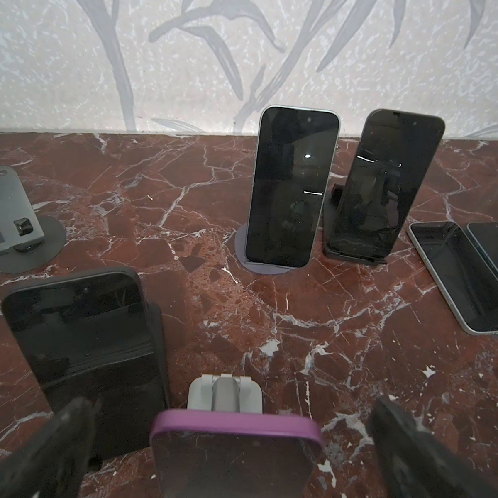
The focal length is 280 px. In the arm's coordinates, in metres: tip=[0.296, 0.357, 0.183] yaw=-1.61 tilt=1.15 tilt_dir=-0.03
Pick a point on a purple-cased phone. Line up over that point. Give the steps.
Purple-cased phone: pixel (236, 459)
Going straight down, the gripper lands at: (225, 423)
Offset right in the picture ≈ 0.004 m
Offset up in the picture ≈ -0.009 m
Picture right, in the arm's axes = (cos(yaw), sin(yaw)) = (cos(-1.61), sin(-1.61)) = (-0.039, -0.999)
Picture up, in the arm's axes = (-sin(yaw), cos(yaw)) = (0.999, -0.039)
Move = offset right * picture right + offset up * picture up = 0.004 * (-0.039, -0.999) + (-0.009) * (0.999, -0.039) = (-0.009, -0.004) m
New position = tip + move = (0.296, 0.357) + (-0.009, -0.004) = (0.287, 0.353) m
Length of the move = sqrt((-0.009)^2 + (-0.004)^2) = 0.010 m
Lined up before the move (within 0.02 m)? 0.010 < 0.02, so yes
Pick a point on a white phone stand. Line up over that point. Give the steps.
White phone stand: pixel (224, 393)
Going straight down, the gripper lands at: (225, 423)
Offset right in the picture ≈ -0.004 m
Offset up in the picture ≈ 0.038 m
Picture right, in the arm's axes = (cos(yaw), sin(yaw)) = (cos(-1.61), sin(-1.61)) = (-0.039, -0.999)
Picture up, in the arm's axes = (-sin(yaw), cos(yaw)) = (0.999, -0.039)
Move = offset right * picture right + offset up * picture up = -0.004 * (-0.039, -0.999) + 0.038 * (0.999, -0.039) = (0.038, 0.003) m
New position = tip + move = (0.296, 0.357) + (0.038, 0.003) = (0.334, 0.360) m
Length of the move = sqrt(0.038^2 + 0.003^2) = 0.038 m
Lined up before the move (within 0.02 m)? 0.038 >= 0.02, so no
